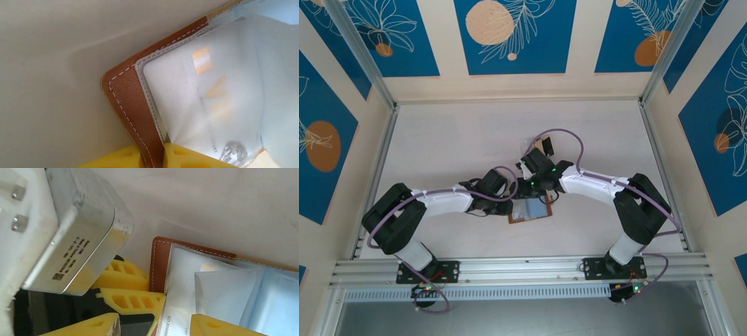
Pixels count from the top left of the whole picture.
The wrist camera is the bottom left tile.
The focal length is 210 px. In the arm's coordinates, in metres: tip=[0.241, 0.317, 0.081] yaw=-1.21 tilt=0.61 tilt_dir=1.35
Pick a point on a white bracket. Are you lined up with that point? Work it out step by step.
White bracket: at (7, 254)
Where the gripper would land, going straight down: (195, 289)
Offset right in the image ≈ -0.032 m
Offset up in the image ≈ 0.036 m
Image right, in the arm's axes = (cos(yaw), sin(yaw)) = (cos(-1.21), sin(-1.21)) = (0.353, -0.936)
Image up, in the arm's axes = (-sin(yaw), cos(yaw)) = (0.936, 0.353)
Move = offset right × image right + offset up × image up = -0.032 × (0.353, -0.936) + 0.036 × (0.936, 0.353) = (0.022, 0.043) m
New position = tip + move = (0.241, 0.317) + (0.022, 0.043) = (0.263, 0.360) m
Length of the move = √(0.022² + 0.043²) = 0.048 m
Lined up (within 0.02 m)? 0.048 ≥ 0.02, so no
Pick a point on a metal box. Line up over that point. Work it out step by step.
Metal box: at (75, 229)
Where the gripper would land, going straight down: (195, 289)
Offset right in the image ≈ -0.009 m
Offset up in the image ≈ 0.044 m
Image right, in the arm's axes = (cos(yaw), sin(yaw)) = (cos(-1.21), sin(-1.21)) = (0.353, -0.936)
Image up, in the arm's axes = (-sin(yaw), cos(yaw)) = (0.936, 0.353)
Move = offset right × image right + offset up × image up = -0.009 × (0.353, -0.936) + 0.044 × (0.936, 0.353) = (0.038, 0.024) m
New position = tip + move = (0.241, 0.317) + (0.038, 0.024) = (0.279, 0.341) m
Length of the move = √(0.038² + 0.024²) = 0.045 m
Lined up before moving (within 0.02 m)? 0.045 ≥ 0.02, so no
